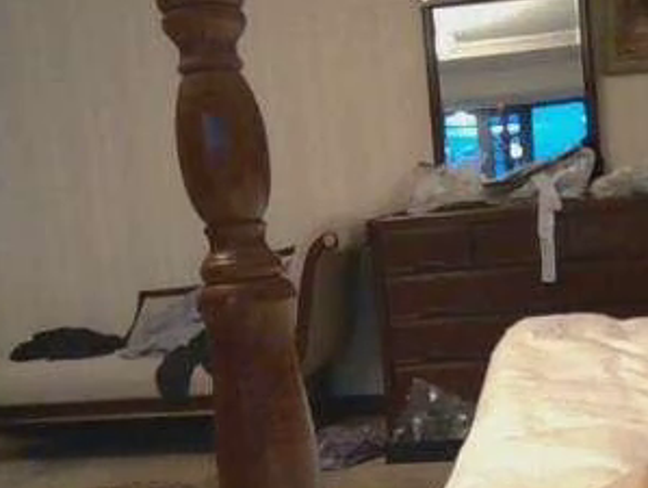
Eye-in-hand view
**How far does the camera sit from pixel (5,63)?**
about 14.2 feet

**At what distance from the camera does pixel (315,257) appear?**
about 10.3 feet

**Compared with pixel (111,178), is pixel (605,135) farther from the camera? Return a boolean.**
false

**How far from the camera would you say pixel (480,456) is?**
about 2.9 feet

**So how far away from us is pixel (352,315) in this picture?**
about 12.5 feet

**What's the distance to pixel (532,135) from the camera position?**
about 12.0 feet

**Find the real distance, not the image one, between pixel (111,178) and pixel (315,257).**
about 4.8 feet

